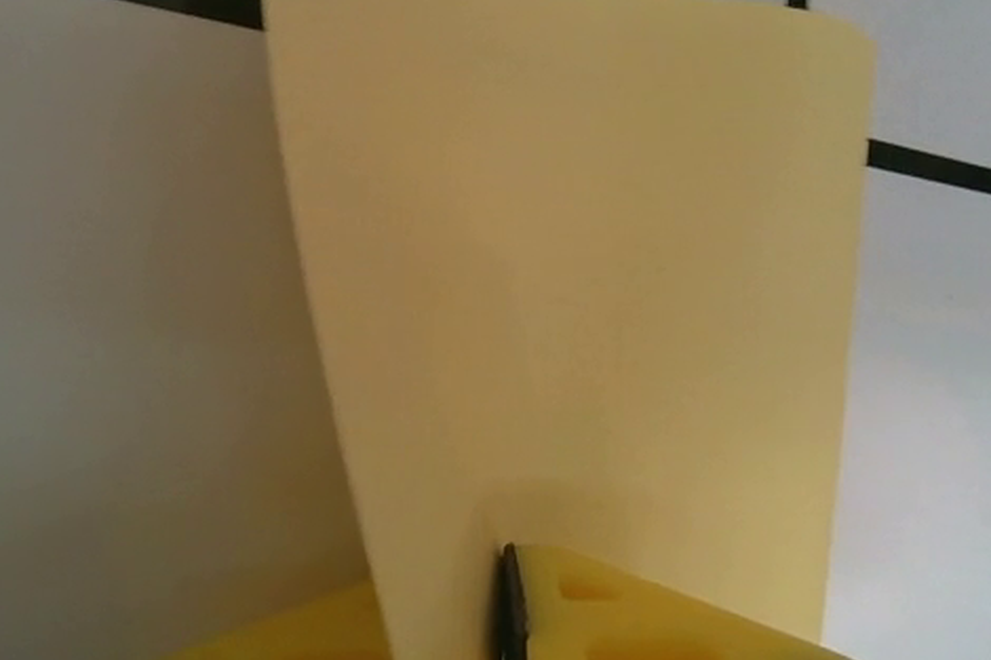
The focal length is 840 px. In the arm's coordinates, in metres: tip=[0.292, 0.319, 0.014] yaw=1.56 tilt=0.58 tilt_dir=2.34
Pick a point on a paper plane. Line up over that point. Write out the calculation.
Paper plane: at (599, 279)
Spot straight below the gripper: (490, 592)
Gap right in the picture: about 0.017 m
Gap up in the picture: about 0.034 m
Picture right, in the arm's axes = (cos(yaw), sin(yaw)) = (cos(1.56), sin(1.56)) = (0.011, 1.000)
Picture up, in the arm's axes = (-sin(yaw), cos(yaw)) = (-1.000, 0.011)
Move = gap right * picture right + gap up * picture up = 0.017 * (0.011, 1.000) + 0.034 * (-1.000, 0.011) = (-0.034, 0.017) m
Target = tip + move = (0.292, 0.319) + (-0.034, 0.017) = (0.258, 0.336) m
Length of the move = sqrt((-0.034)^2 + 0.017^2) = 0.038 m
Already lined up (within 0.02 m)? 0.038 >= 0.02, so no
